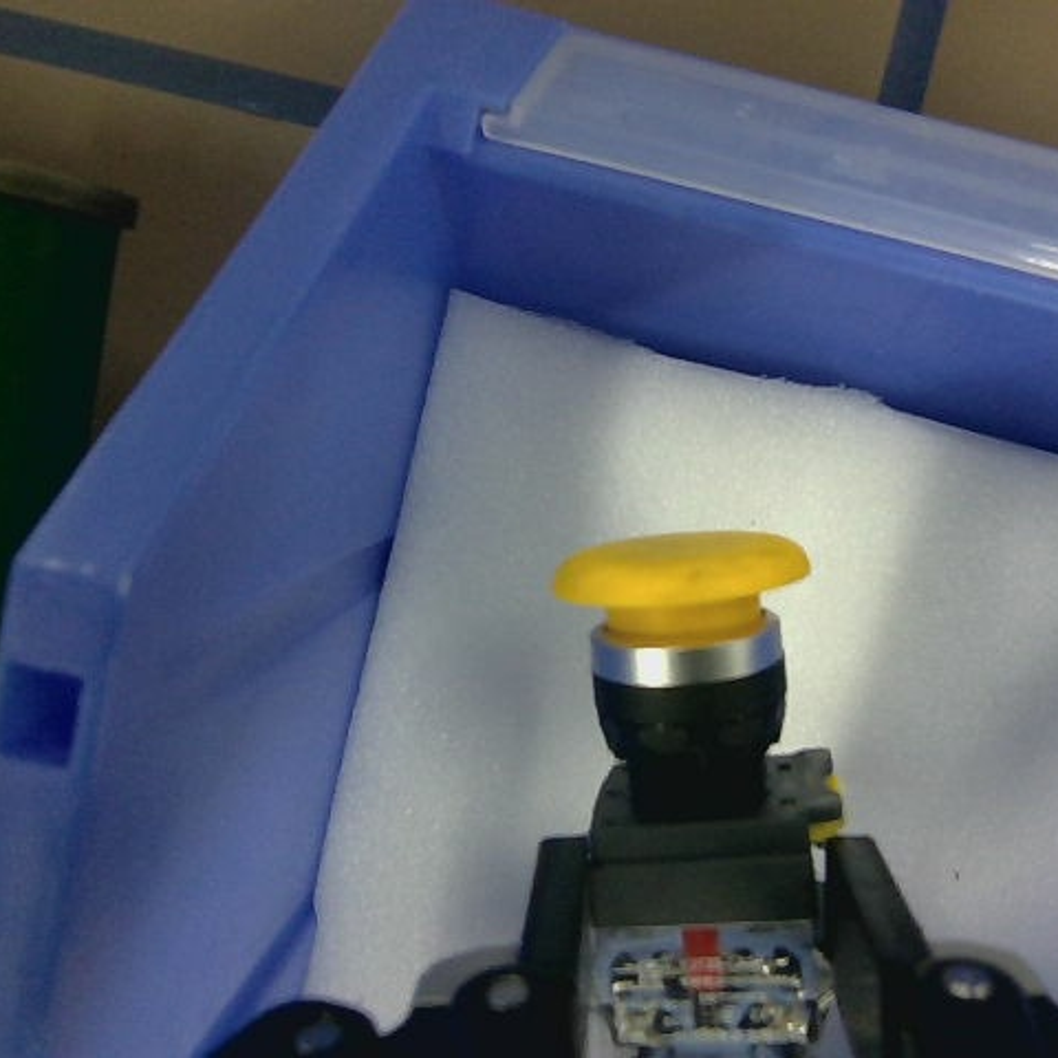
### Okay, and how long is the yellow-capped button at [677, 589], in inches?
It measures roughly 1.3 in.

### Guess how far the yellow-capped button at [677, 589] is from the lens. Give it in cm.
14.9 cm, roughly.

